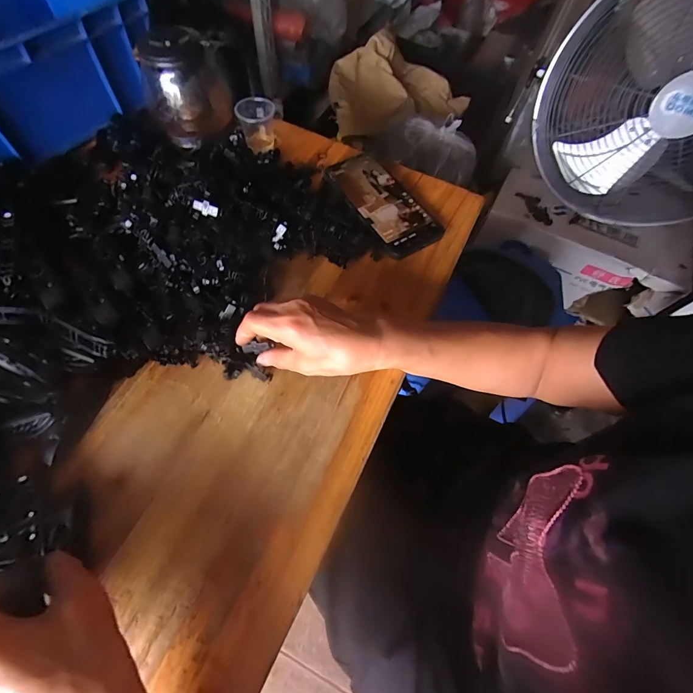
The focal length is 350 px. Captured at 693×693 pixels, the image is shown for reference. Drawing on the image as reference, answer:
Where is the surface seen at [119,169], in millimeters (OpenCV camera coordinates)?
(-280, -219, 423)

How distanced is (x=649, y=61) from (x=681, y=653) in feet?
2.706

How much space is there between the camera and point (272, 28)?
3.111 ft

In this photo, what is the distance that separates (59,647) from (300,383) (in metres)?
0.219

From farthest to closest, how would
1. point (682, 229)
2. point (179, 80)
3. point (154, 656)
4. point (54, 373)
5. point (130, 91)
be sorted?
1. point (682, 229)
2. point (130, 91)
3. point (179, 80)
4. point (54, 373)
5. point (154, 656)

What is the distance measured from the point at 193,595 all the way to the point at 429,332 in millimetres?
276

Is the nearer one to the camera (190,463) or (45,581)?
(45,581)

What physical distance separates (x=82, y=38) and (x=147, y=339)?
0.396 m

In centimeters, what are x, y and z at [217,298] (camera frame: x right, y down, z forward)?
(-13.0, -4.9, 35.3)

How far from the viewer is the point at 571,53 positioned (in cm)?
58.6

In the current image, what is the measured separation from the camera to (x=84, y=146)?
1.497 feet

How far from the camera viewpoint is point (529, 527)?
0.255m

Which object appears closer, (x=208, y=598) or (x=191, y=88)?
(x=208, y=598)

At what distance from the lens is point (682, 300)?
768 millimetres

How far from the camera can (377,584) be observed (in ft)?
1.119

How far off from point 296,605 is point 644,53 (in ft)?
2.978

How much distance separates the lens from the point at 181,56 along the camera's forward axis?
1.375 feet

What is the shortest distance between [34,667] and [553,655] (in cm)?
27.2

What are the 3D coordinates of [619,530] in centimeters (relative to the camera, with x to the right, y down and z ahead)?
(14.3, 9.5, 19.2)

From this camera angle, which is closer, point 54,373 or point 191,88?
point 54,373

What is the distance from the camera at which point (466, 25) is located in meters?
1.887

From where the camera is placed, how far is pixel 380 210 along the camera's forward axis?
0.426m

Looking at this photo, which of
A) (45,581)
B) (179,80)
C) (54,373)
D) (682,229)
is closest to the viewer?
(45,581)
